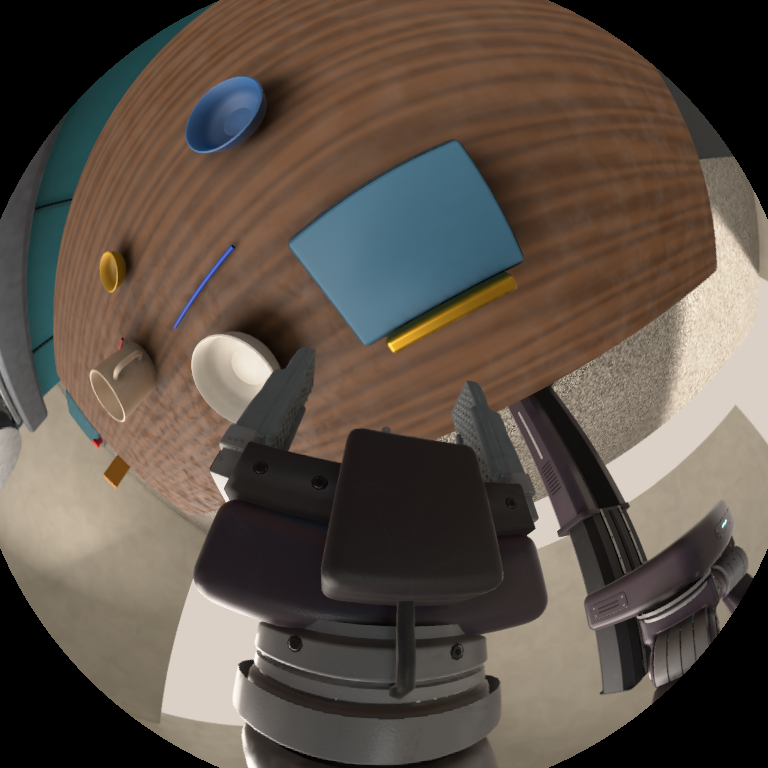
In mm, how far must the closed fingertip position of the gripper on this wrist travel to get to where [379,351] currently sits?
151

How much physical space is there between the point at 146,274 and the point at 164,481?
741mm

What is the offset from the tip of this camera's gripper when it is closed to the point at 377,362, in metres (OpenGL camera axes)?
(-0.011, 0.026, -0.155)

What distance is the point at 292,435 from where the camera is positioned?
118 millimetres

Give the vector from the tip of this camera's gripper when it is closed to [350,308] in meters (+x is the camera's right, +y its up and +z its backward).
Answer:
(-0.033, 0.066, -0.058)

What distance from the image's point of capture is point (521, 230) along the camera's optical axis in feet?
0.692

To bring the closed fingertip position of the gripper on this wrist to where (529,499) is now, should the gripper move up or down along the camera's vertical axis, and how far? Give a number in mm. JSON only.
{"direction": "down", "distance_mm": 48}

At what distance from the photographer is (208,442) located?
1.412 ft

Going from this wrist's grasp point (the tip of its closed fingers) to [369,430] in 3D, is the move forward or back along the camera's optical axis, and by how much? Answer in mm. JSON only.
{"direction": "back", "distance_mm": 103}

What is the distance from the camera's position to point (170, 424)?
0.414m

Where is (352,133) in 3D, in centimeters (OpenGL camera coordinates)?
(-3.2, 25.3, -16.3)

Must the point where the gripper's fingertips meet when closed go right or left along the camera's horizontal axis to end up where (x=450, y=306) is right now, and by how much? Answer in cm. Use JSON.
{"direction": "right", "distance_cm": 5.3}

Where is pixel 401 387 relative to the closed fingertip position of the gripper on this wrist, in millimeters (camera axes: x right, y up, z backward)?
(20, -5, -174)

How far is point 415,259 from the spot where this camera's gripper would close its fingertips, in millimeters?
109

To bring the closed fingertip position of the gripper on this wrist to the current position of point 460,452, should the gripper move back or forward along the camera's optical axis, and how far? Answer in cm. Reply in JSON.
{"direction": "back", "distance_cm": 10.3}

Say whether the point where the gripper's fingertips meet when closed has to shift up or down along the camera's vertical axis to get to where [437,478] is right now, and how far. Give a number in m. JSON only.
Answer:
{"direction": "down", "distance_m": 0.020}

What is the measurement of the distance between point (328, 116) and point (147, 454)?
35.87 inches

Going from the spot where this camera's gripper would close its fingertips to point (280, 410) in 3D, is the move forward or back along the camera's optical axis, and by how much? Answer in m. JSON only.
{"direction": "back", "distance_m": 0.060}

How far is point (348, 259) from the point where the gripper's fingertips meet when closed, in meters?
0.113

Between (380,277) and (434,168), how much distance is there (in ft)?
0.348
